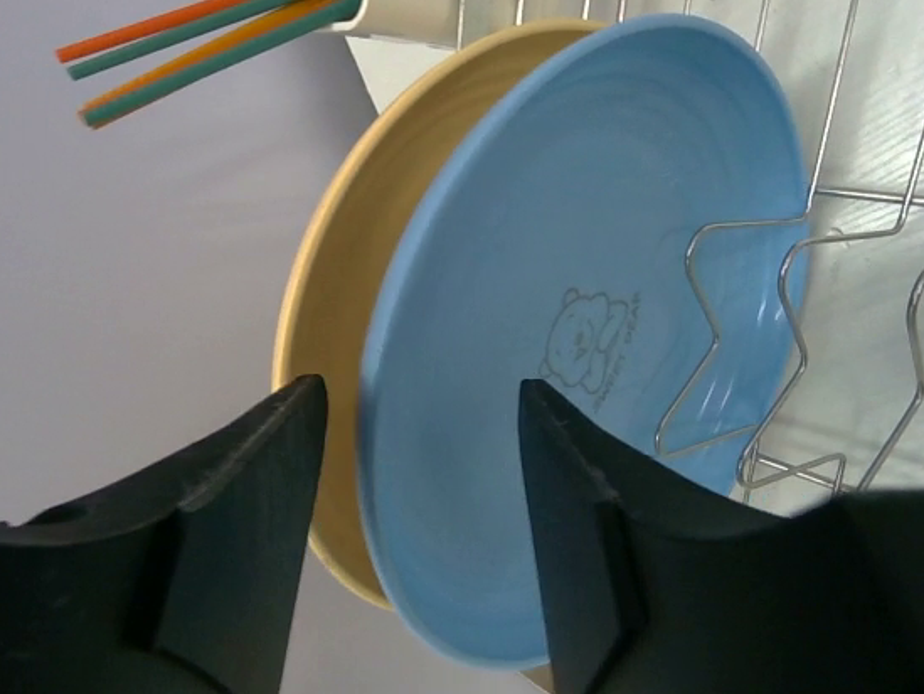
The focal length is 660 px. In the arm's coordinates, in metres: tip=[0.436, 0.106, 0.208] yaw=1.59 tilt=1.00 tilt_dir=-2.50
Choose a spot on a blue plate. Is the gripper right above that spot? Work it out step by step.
Blue plate: pixel (537, 265)
Where the gripper would land: (421, 391)
Error right in the image ≈ -0.006 m, ignoring height (the point only appears right of the landing spot because of the viewpoint)
Error up in the image ≈ 0.026 m
Image right, in the arm's axes = (cos(yaw), sin(yaw)) = (cos(1.59), sin(1.59)) = (-0.019, 1.000)
Image up, in the arm's axes = (-sin(yaw), cos(yaw)) = (-1.000, -0.019)
Move = error right × image right + error up × image up = -0.006 × (-0.019, 1.000) + 0.026 × (-1.000, -0.019) = (-0.026, -0.006) m
Goal = tip + move = (0.436, 0.106) + (-0.026, -0.006) = (0.410, 0.100) m
Length of the move = √((-0.026)² + (-0.006)²) = 0.027 m
Lined up (within 0.02 m)? 0.027 ≥ 0.02, so no
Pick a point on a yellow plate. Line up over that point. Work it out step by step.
Yellow plate: pixel (369, 204)
Where the gripper would land: (421, 391)
Error right in the image ≈ -0.021 m
Error up in the image ≈ 0.042 m
Image right, in the arm's axes = (cos(yaw), sin(yaw)) = (cos(1.59), sin(1.59)) = (-0.019, 1.000)
Image up, in the arm's axes = (-sin(yaw), cos(yaw)) = (-1.000, -0.019)
Move = error right × image right + error up × image up = -0.021 × (-0.019, 1.000) + 0.042 × (-1.000, -0.019) = (-0.042, -0.022) m
Goal = tip + move = (0.436, 0.106) + (-0.042, -0.022) = (0.394, 0.084) m
Length of the move = √((-0.042)² + (-0.022)²) = 0.047 m
Already lined up (within 0.02 m)? 0.047 ≥ 0.02, so no
